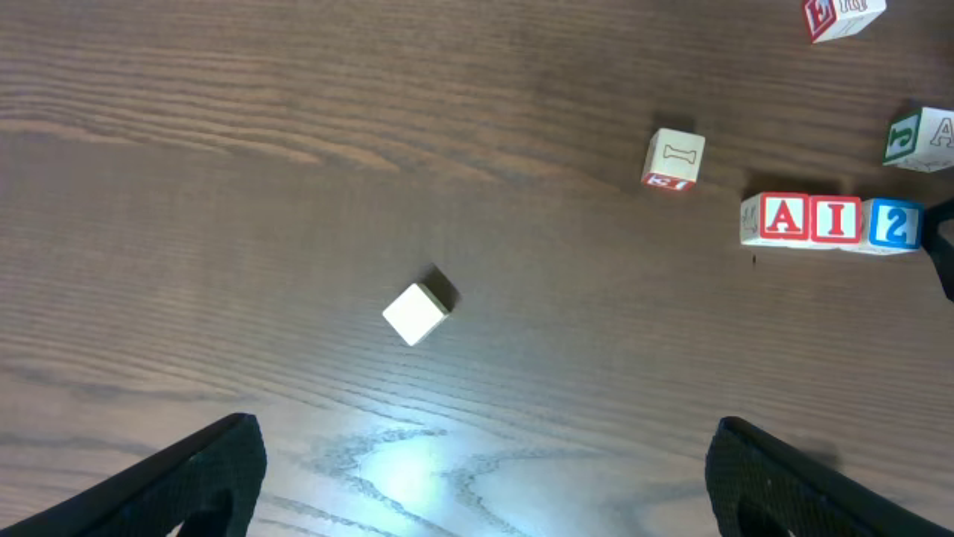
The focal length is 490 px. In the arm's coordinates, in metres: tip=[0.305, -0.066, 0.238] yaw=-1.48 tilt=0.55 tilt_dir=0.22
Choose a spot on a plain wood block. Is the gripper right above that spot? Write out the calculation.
Plain wood block: pixel (415, 312)
Where the gripper would land: (505, 347)
Offset right in the image ≈ -0.059 m
Offset up in the image ≈ 0.023 m
Image right, in the arm's axes = (cos(yaw), sin(yaw)) = (cos(-1.48), sin(-1.48)) = (0.091, -0.996)
Image up, in the arm's axes = (-sin(yaw), cos(yaw)) = (0.996, 0.091)
Move = offset right × image right + offset up × image up = -0.059 × (0.091, -0.996) + 0.023 × (0.996, 0.091) = (0.018, 0.061) m
Target = tip + move = (0.305, -0.066) + (0.018, 0.061) = (0.323, -0.005) m
Distance to move = √(0.018² + 0.061²) = 0.064 m
Lined up (within 0.02 m)? 0.064 ≥ 0.02, so no
